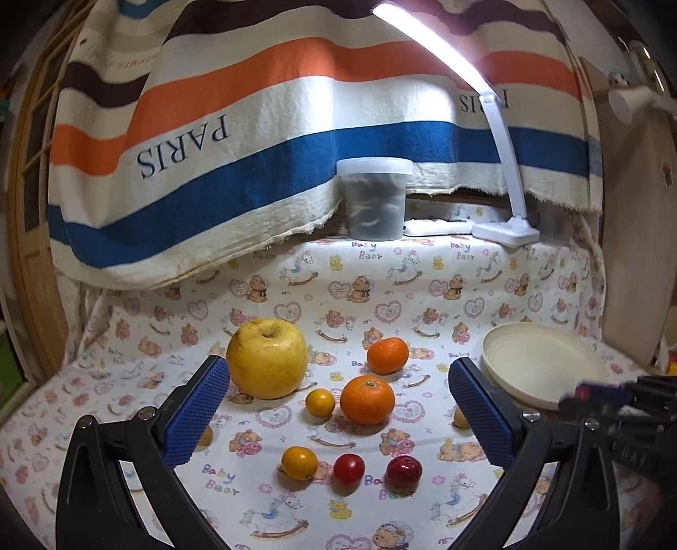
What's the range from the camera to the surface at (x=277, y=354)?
Approx. 233mm
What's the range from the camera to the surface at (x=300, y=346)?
Approx. 256mm
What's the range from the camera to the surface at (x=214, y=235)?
Approx. 270mm
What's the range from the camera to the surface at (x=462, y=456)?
Approx. 166mm
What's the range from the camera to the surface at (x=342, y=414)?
Approx. 231mm
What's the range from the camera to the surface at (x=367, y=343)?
Approx. 343mm
